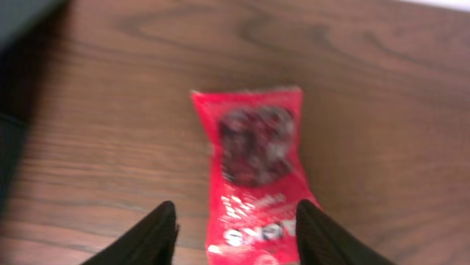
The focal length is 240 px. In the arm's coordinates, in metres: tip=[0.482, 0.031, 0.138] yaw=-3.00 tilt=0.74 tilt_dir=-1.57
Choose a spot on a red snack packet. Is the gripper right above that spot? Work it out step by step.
Red snack packet: at (250, 120)
Where the gripper would land: (214, 211)
Offset right in the picture ~ 0.031 m
Offset up in the picture ~ 0.081 m
Picture right, in the arm's axes = (cos(yaw), sin(yaw)) = (cos(-3.00), sin(-3.00)) = (-0.990, -0.141)
Picture up, in the arm's axes = (-sin(yaw), cos(yaw)) = (0.141, -0.990)
Move = offset right * picture right + offset up * picture up = 0.031 * (-0.990, -0.141) + 0.081 * (0.141, -0.990) = (-0.019, -0.085) m
New position = tip + move = (0.482, 0.031) + (-0.019, -0.085) = (0.463, -0.054) m
Length of the move = sqrt((-0.019)**2 + (-0.085)**2) = 0.087 m
Lined up (within 0.02 m)? 0.087 >= 0.02, so no
